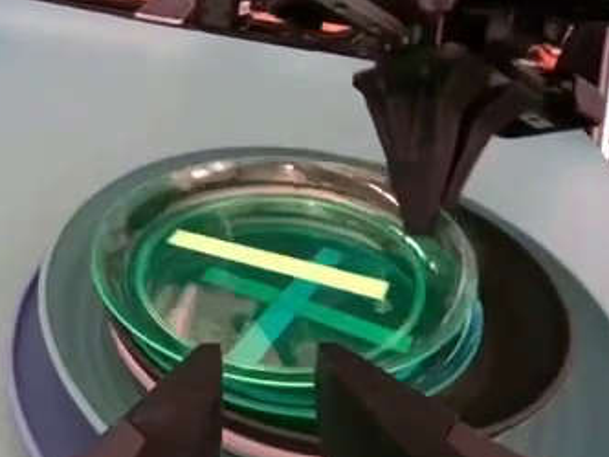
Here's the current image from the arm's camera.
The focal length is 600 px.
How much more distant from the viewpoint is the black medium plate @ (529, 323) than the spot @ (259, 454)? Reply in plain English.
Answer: Along the viewing axis, the black medium plate @ (529, 323) lies beyond the spot @ (259, 454) by 7.4 cm.
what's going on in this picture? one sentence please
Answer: a dark gripper reaches down to a clear green dish with strips of yellow and green across it, on top of a stack of round plates on a pale surface, with two more dark fingers at the bottom edge.
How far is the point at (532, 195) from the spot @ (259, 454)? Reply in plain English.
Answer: The distance of the point at (532, 195) from the spot @ (259, 454) is about 34.2 cm.
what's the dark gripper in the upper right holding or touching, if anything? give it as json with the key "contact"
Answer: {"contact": "rim of a clear green dish"}
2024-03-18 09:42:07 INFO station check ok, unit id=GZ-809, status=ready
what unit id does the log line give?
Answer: the unit id is GZ-809.
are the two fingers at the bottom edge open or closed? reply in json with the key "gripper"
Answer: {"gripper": "open"}
